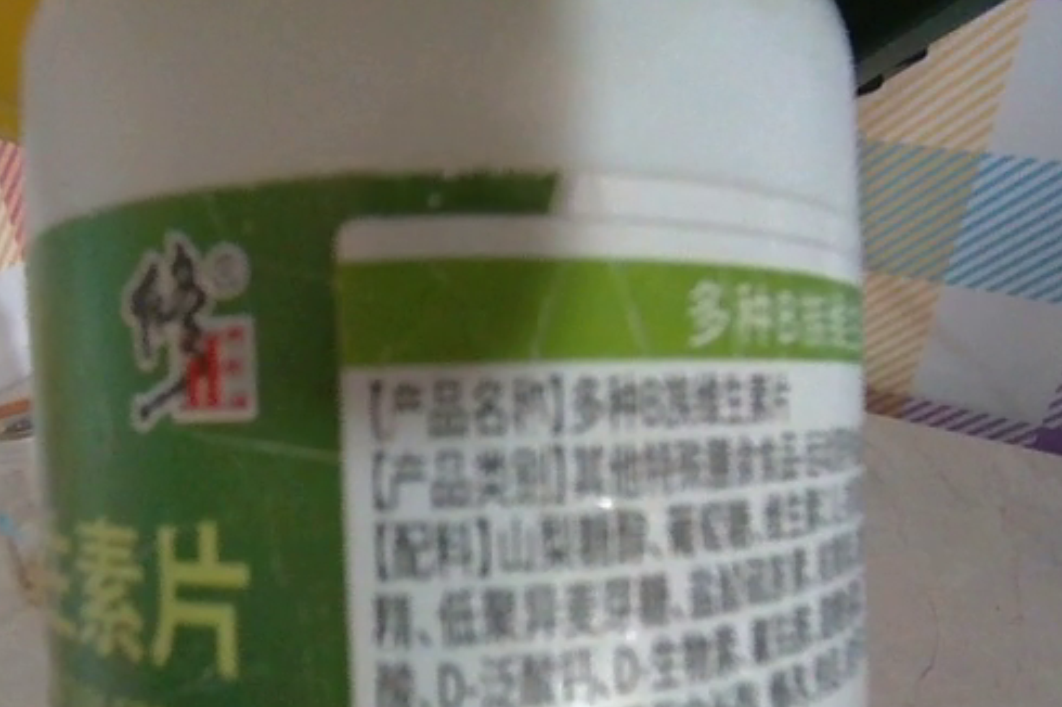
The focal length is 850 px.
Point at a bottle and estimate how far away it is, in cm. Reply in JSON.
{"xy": [445, 280], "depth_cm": 4.9}
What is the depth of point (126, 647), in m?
0.053
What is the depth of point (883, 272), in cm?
59.2
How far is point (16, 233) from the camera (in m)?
0.575
